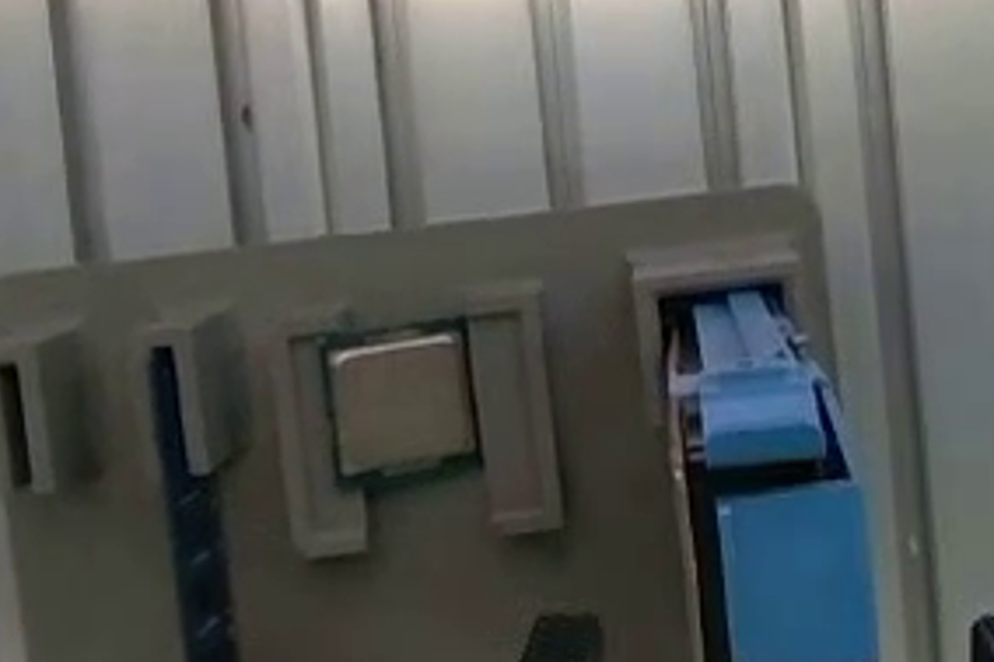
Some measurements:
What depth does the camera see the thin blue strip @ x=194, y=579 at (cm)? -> About 32.2 cm.
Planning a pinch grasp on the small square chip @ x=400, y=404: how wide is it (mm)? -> Somewhere near 32 mm.
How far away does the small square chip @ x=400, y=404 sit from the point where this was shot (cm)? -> 33.2 cm from the camera.
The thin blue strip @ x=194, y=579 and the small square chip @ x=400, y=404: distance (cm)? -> approx 6.2 cm
